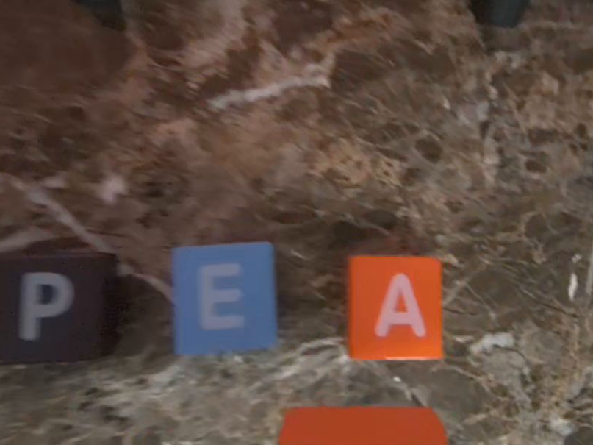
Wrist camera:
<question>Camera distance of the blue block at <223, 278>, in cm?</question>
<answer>15.0 cm.</answer>
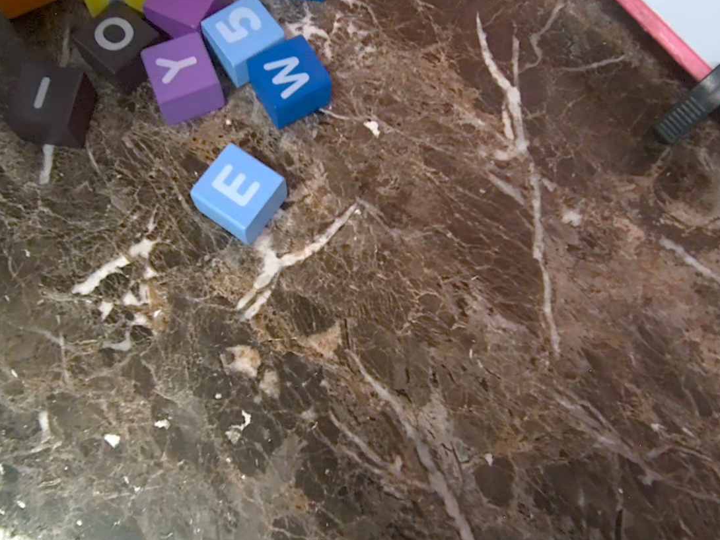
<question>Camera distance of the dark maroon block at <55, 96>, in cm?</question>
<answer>20.1 cm.</answer>
